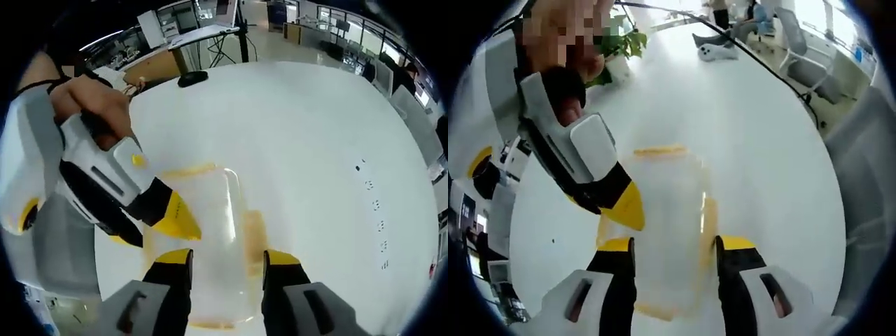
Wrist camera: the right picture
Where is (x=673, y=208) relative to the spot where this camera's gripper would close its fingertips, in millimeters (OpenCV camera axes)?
(0, 5, 81)

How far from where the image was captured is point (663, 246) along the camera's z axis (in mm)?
182

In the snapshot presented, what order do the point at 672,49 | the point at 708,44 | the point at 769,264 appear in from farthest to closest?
the point at 672,49 > the point at 708,44 > the point at 769,264

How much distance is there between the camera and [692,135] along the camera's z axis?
257 mm

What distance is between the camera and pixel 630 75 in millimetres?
460

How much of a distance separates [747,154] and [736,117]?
0.266 ft

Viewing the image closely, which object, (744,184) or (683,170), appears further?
(683,170)

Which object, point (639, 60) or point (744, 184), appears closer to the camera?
point (744, 184)

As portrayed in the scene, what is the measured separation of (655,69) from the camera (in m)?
0.44

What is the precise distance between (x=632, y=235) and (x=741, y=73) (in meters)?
0.45

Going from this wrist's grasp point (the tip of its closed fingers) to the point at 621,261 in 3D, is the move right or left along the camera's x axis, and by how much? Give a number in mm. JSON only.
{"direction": "left", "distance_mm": 27}

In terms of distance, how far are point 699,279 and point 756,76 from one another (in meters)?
0.45

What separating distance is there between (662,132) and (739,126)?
144 millimetres

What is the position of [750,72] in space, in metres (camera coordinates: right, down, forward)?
(0.208, -0.267, 0.310)

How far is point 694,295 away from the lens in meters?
0.14

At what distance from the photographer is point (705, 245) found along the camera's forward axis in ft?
0.56

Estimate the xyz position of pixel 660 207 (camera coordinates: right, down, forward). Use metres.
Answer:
(-0.022, 0.056, 0.211)

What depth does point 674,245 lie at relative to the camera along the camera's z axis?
7.04 inches

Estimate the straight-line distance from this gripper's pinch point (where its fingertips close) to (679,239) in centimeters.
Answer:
7.3

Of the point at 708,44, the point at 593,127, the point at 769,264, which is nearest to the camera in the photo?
the point at 593,127

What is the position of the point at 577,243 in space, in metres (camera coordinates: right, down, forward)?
(-0.191, 0.147, 0.216)

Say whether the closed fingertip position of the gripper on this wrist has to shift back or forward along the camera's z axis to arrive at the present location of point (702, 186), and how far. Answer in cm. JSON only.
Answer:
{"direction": "forward", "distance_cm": 8.4}

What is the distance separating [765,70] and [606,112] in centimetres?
49.5

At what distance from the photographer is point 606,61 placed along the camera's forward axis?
14.30 inches

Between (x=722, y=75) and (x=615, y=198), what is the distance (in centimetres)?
39.1

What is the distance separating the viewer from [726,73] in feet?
1.07

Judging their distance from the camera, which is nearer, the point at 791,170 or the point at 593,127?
the point at 593,127
